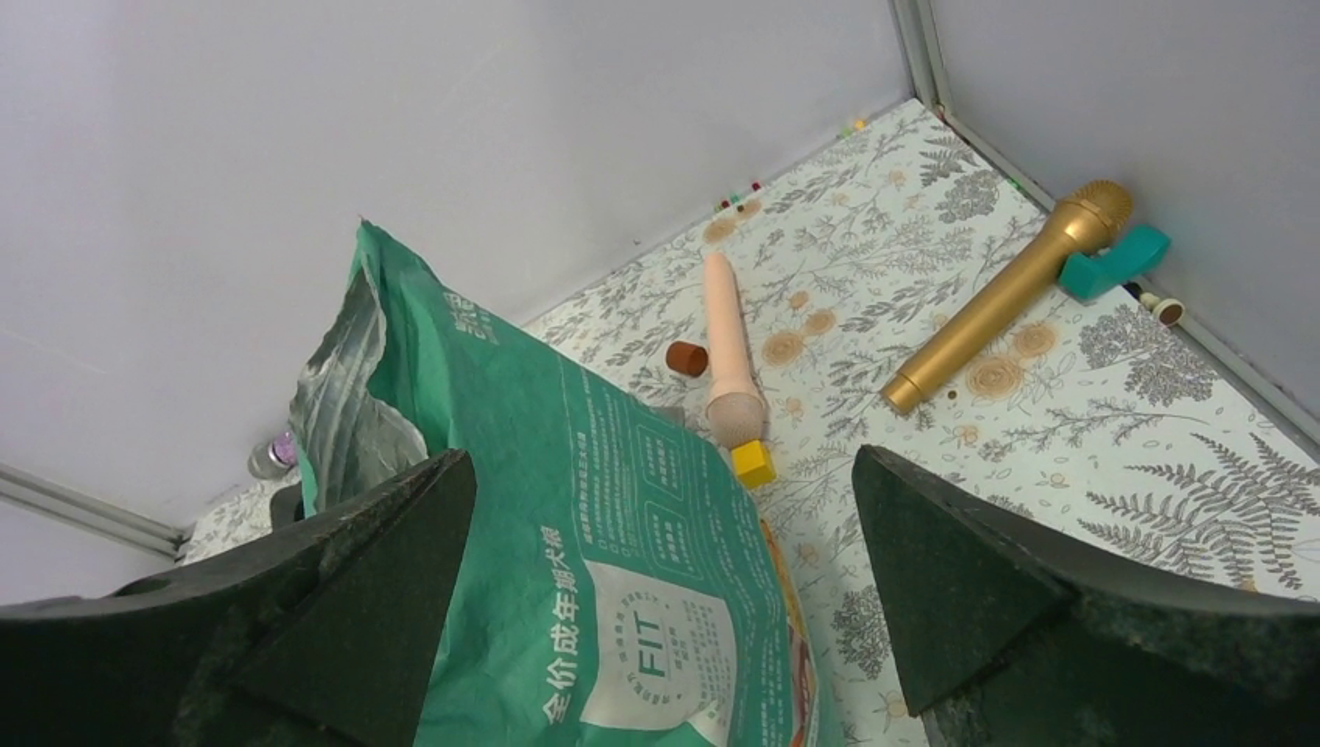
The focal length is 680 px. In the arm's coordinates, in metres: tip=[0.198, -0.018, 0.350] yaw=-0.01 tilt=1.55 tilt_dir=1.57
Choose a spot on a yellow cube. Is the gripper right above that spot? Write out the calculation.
Yellow cube: at (754, 462)
Going straight down, the gripper lands at: (951, 739)
Error right in the picture ~ -0.096 m
Error up in the picture ~ 0.203 m
Picture right, in the arm's axes = (cos(yaw), sin(yaw)) = (cos(-0.01), sin(-0.01)) = (1.000, -0.010)
Picture up, in the arm's axes = (-sin(yaw), cos(yaw)) = (0.010, 1.000)
Move = error right * picture right + error up * picture up = -0.096 * (1.000, -0.010) + 0.203 * (0.010, 1.000) = (-0.094, 0.204) m
New position = tip + move = (0.198, -0.018) + (-0.094, 0.204) = (0.104, 0.186) m
Length of the move = sqrt((-0.094)**2 + 0.204**2) = 0.225 m
Lined up (within 0.02 m)? 0.225 >= 0.02, so no
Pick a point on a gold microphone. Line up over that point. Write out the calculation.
Gold microphone: at (997, 304)
Going straight down, the gripper lands at: (951, 739)
Error right in the picture ~ 0.109 m
Error up in the picture ~ 0.280 m
Picture right, in the arm's axes = (cos(yaw), sin(yaw)) = (cos(-0.01), sin(-0.01)) = (1.000, -0.010)
Picture up, in the arm's axes = (-sin(yaw), cos(yaw)) = (0.010, 1.000)
Move = error right * picture right + error up * picture up = 0.109 * (1.000, -0.010) + 0.280 * (0.010, 1.000) = (0.112, 0.279) m
New position = tip + move = (0.198, -0.018) + (0.112, 0.279) = (0.310, 0.261) m
Length of the move = sqrt(0.112**2 + 0.279**2) = 0.301 m
Lined up before moving (within 0.02 m)? 0.301 >= 0.02, so no
